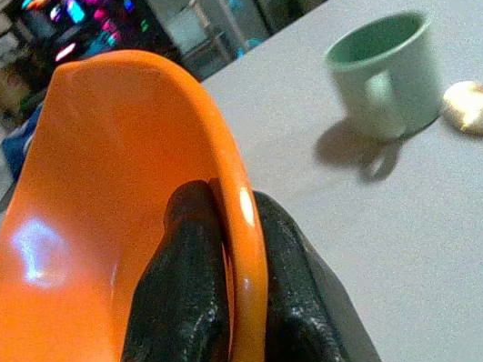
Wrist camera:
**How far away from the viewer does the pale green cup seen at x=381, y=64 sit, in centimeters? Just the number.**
26.6

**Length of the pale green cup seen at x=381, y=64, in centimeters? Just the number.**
10.2

